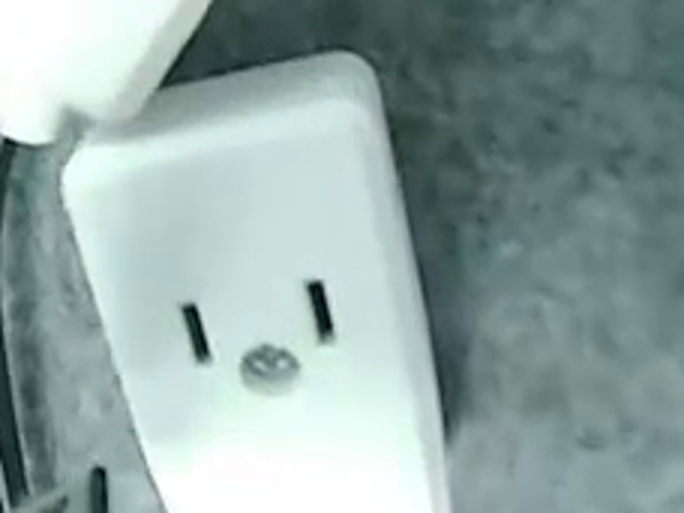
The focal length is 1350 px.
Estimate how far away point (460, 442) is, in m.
0.150
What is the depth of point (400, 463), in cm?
13.1
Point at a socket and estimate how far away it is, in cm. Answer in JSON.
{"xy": [265, 322], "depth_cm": 12.5}
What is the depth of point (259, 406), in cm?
12.9
